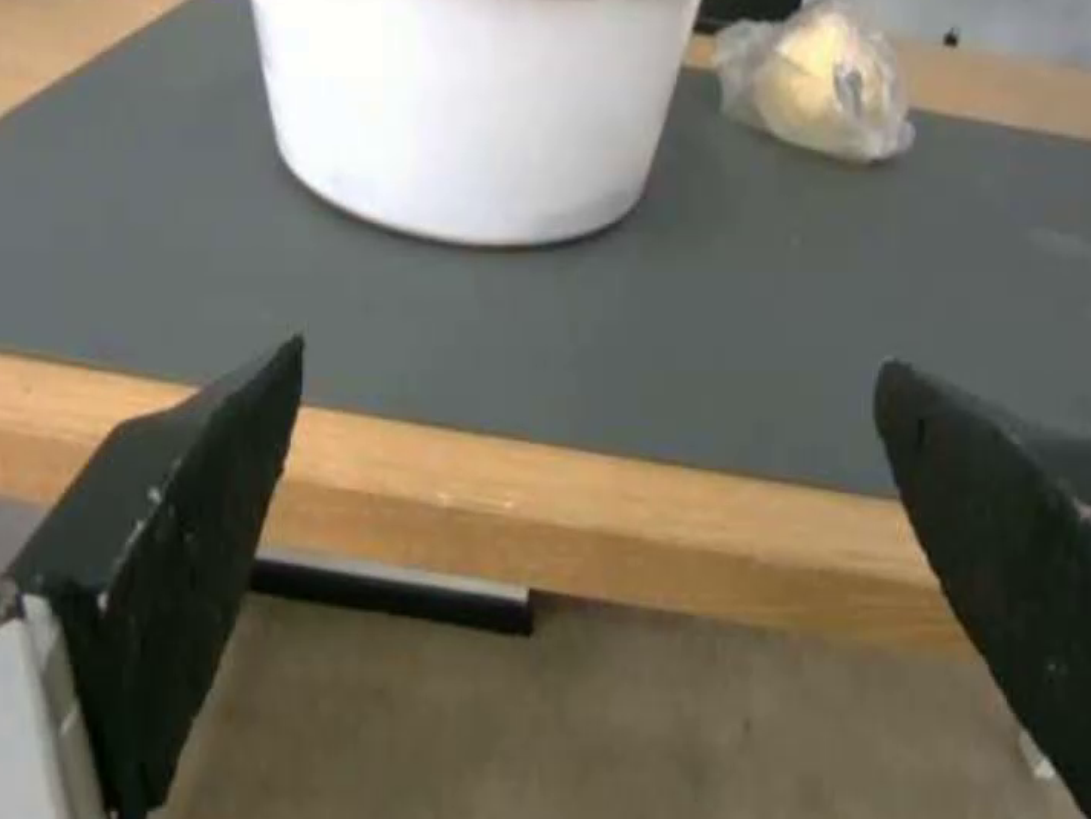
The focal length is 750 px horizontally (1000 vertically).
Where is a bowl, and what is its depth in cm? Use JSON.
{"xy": [467, 78], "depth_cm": 28.7}
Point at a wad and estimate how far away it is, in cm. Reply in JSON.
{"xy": [811, 78], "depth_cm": 45.2}
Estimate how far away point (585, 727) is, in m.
1.125
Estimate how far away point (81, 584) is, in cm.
7.5
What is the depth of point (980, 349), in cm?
32.5
